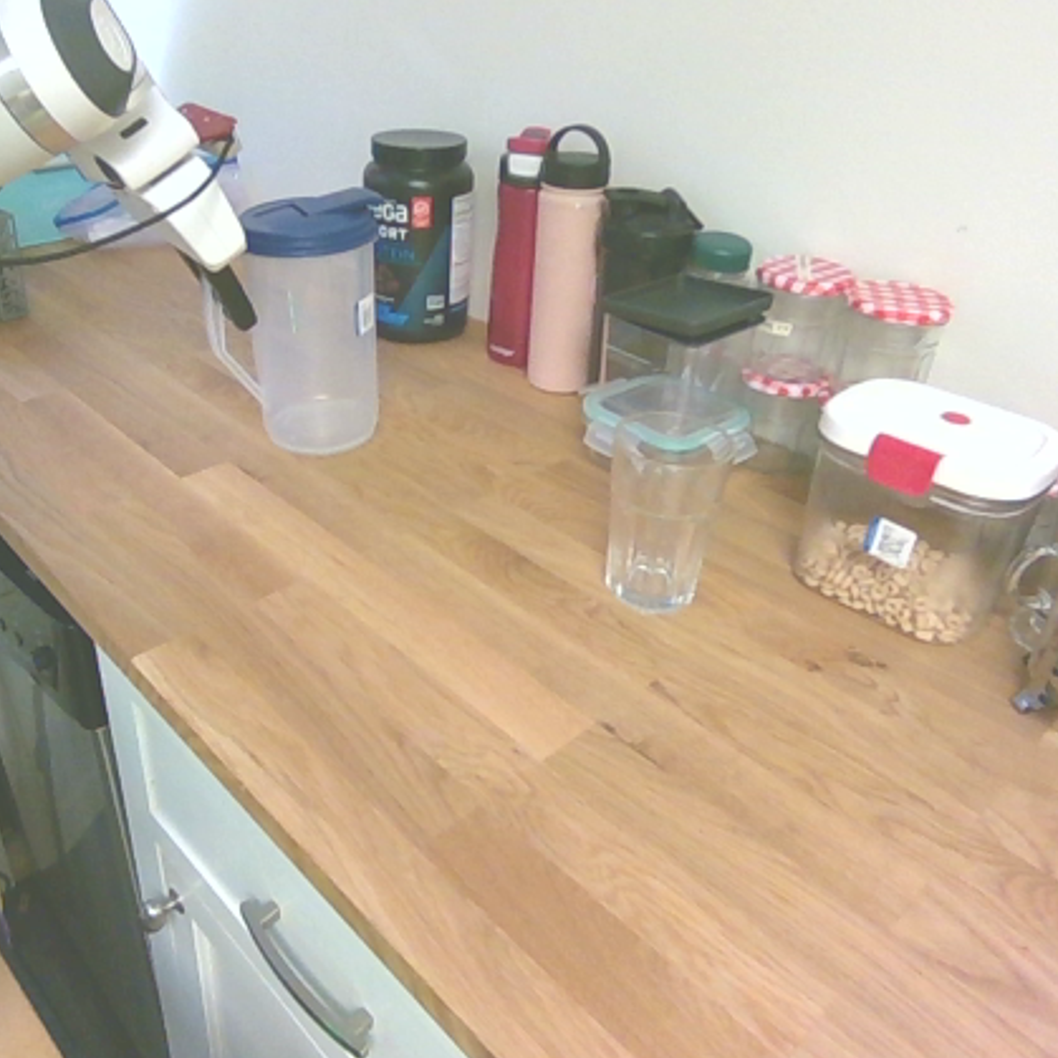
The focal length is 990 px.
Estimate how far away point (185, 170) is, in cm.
70.4
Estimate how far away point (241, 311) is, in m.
0.85
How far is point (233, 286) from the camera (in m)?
0.83
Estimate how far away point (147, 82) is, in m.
0.72
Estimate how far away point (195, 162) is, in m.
0.71
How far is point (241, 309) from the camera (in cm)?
85.2
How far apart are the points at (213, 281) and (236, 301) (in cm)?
3.1
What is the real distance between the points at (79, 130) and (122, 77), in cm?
4.3
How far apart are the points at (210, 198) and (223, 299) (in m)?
0.14
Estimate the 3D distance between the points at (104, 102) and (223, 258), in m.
0.15
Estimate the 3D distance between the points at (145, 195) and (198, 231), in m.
0.04
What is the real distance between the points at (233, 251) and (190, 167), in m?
0.07
